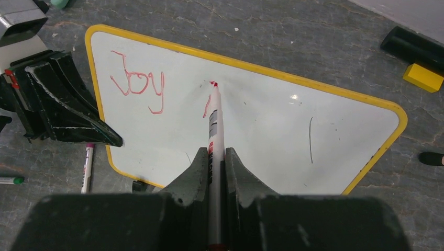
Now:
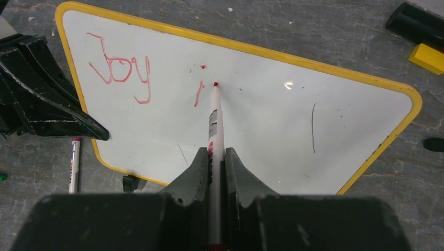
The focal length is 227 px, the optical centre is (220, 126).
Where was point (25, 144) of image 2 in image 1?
[42, 149]
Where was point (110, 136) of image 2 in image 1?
[123, 143]
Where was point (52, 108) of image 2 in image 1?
[73, 116]
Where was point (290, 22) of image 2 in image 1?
[291, 42]
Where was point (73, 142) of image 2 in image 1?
[86, 148]
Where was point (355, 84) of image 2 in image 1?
[346, 100]
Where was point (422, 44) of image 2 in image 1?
[415, 64]
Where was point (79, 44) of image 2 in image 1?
[103, 60]
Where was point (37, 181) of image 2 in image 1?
[51, 185]
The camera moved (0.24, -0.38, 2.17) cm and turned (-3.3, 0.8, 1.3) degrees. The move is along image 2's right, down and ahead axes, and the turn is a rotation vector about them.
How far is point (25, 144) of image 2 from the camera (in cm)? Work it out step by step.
In image 1: (42, 149)
Lens distortion: small
With the camera's turn undone = (42, 149) rotated by (3.3, -0.8, -1.3) degrees = (38, 140)
Parallax in x = 38 - 25 = 13 px
Pixels from centre = 38 - 220 = -182 px
Depth = (focal length * move right - pixels from centre * move ahead) / parallax = (227 * 0.24 - (-182) * 2.17) / 13 = (54.48 - (-394.94)) / 13 = 449.42 / 13 = 34.6 cm
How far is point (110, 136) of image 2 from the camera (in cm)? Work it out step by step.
In image 1: (123, 143)
Lens distortion: small
With the camera's turn undone = (123, 143) rotated by (3.3, -0.8, -1.3) degrees = (120, 132)
Parallax in x = 120 - 110 = 10 px
Pixels from centre = 120 - 220 = -100 px
Depth = (focal length * move right - pixels from centre * move ahead) / parallax = (227 * 0.24 - (-100) * 2.17) / 10 = (54.48 - (-217)) / 10 = 271.48 / 10 = 27.1 cm
